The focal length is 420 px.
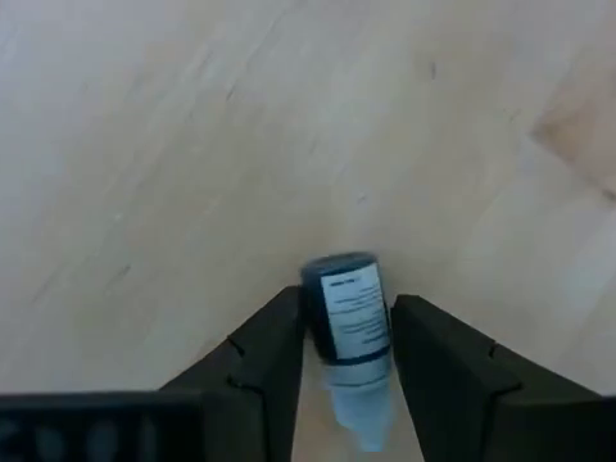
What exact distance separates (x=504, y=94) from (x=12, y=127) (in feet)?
0.40

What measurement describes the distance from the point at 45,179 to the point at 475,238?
108mm

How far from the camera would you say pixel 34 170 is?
100mm

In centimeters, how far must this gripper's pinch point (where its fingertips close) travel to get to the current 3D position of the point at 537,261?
5.1

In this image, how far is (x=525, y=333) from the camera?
0.11m

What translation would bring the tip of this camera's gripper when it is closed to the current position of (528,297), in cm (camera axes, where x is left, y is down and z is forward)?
(-4.8, -0.2, 0.0)

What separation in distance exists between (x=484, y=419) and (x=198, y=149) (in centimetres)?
8.3

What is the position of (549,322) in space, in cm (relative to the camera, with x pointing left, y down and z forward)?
(-6.5, 2.5, 11.0)

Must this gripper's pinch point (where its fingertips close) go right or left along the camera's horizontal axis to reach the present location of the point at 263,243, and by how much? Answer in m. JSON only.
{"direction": "left", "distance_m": 0.022}

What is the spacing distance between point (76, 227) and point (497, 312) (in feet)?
0.36

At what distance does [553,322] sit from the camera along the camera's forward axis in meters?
0.11

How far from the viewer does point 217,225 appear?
0.340 ft

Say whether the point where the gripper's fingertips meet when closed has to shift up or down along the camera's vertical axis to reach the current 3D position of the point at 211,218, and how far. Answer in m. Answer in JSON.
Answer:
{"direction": "up", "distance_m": 0.023}

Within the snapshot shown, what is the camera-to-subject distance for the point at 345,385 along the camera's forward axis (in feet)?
0.31

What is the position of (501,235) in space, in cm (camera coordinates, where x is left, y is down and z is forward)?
(-5.1, 0.1, 10.9)

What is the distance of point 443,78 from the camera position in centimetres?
10.6

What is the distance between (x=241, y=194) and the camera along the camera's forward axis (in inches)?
4.08

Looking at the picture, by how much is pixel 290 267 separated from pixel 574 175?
0.08 meters

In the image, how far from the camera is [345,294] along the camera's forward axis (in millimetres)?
92

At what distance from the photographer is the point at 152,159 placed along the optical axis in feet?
0.33

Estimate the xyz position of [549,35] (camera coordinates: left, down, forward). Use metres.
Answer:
(-0.063, -0.051, 0.108)

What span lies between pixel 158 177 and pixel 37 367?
5.6 centimetres
